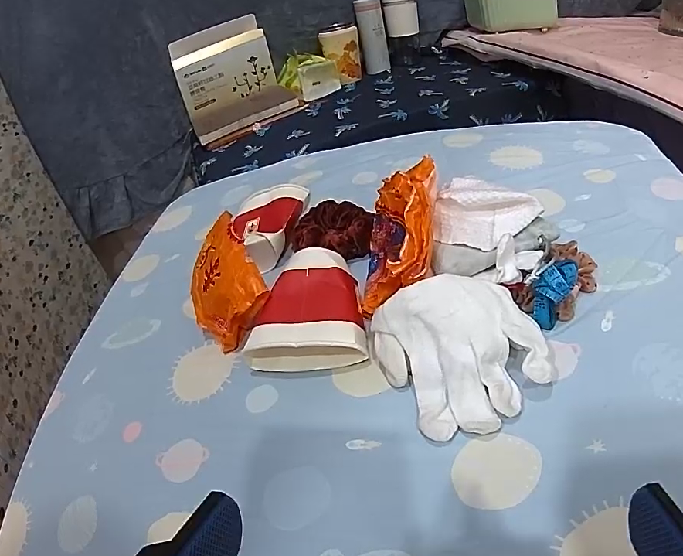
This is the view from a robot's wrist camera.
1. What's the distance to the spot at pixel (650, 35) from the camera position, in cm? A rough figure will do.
It's 87 centimetres away.
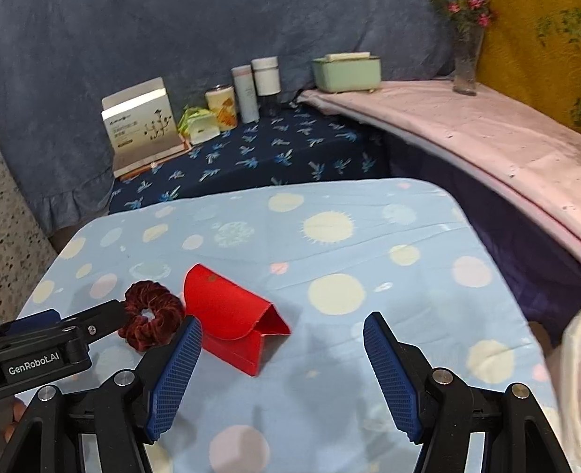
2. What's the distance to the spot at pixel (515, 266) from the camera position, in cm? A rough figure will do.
It's 51 centimetres away.
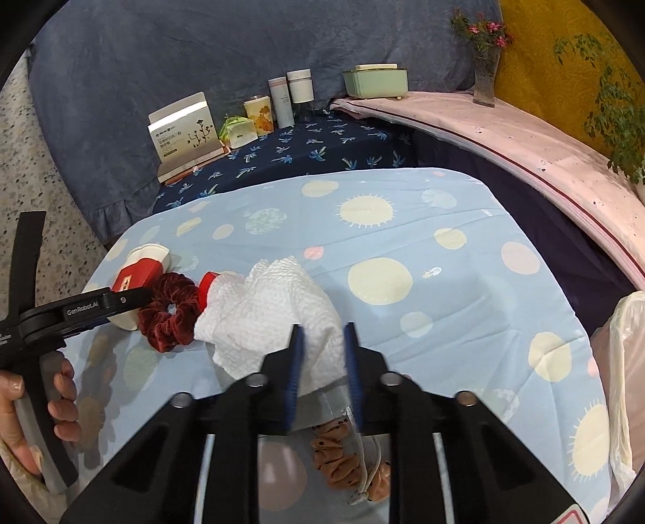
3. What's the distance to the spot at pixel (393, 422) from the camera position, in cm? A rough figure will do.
It's 6 centimetres away.
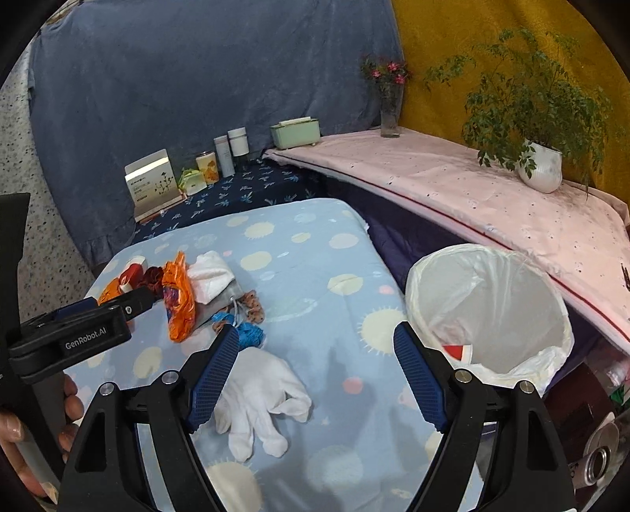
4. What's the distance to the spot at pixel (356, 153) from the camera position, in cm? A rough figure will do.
It's 78 centimetres away.
